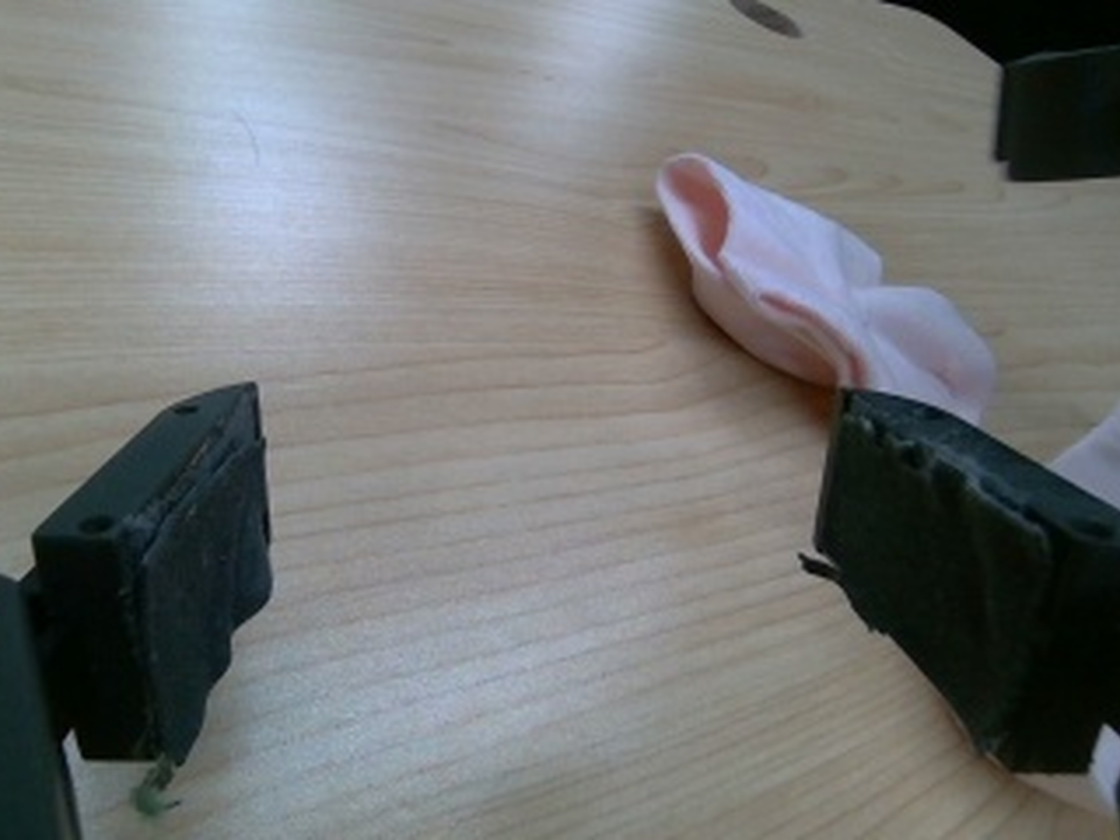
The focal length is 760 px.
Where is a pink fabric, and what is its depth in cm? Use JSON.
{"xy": [848, 330], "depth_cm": 18.9}
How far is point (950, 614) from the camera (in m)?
0.074
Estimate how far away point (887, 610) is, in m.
0.084
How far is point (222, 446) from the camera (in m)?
0.081
